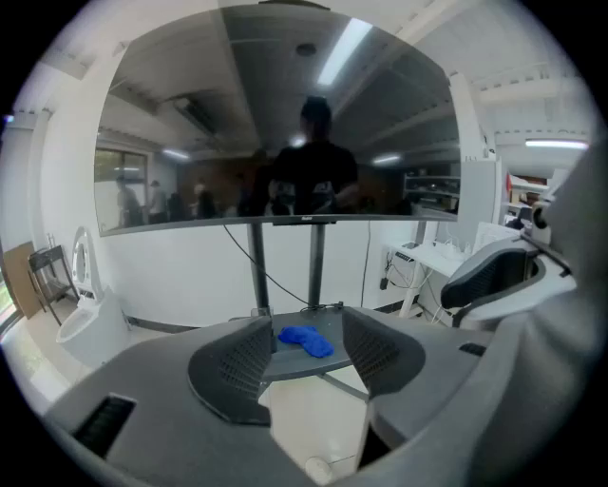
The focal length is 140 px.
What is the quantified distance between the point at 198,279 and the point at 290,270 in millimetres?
593

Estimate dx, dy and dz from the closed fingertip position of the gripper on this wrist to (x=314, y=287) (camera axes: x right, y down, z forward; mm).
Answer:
(30, 118, 406)

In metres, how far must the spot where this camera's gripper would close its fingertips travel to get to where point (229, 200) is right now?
0.264

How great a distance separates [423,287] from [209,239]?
195.6 centimetres

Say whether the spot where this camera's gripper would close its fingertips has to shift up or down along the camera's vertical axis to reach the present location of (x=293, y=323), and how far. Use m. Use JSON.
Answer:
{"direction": "down", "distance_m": 0.240}

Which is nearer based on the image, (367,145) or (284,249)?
(367,145)

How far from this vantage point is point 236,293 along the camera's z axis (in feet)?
2.761

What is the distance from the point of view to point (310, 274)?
508 millimetres

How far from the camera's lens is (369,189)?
0.316 metres

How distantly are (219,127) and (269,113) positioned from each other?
0.104 m

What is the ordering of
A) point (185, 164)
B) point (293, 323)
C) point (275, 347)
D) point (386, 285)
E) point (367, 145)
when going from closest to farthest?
point (185, 164) → point (367, 145) → point (275, 347) → point (293, 323) → point (386, 285)

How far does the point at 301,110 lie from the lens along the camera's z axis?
0.785ft

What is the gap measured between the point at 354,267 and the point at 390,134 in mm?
841

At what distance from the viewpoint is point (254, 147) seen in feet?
0.809

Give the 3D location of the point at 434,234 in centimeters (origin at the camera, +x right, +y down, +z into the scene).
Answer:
(129.7, -7.1, 114.2)

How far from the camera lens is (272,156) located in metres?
0.259

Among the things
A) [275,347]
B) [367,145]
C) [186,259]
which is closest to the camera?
[367,145]

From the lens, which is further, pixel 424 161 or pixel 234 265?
pixel 234 265

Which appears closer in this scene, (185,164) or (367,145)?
(185,164)

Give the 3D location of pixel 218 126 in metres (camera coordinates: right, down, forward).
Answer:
(-0.175, -0.234, 0.216)

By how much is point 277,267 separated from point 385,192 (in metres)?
0.702

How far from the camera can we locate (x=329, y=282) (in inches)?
37.87

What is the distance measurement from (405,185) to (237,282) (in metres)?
0.938

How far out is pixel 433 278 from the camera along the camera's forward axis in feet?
3.721

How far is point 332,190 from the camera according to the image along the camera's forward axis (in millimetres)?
301

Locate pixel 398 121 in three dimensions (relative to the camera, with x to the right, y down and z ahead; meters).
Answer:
(0.252, -0.324, 0.275)

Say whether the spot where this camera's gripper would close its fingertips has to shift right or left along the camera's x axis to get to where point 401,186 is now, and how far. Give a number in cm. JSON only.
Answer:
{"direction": "right", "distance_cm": 25.2}
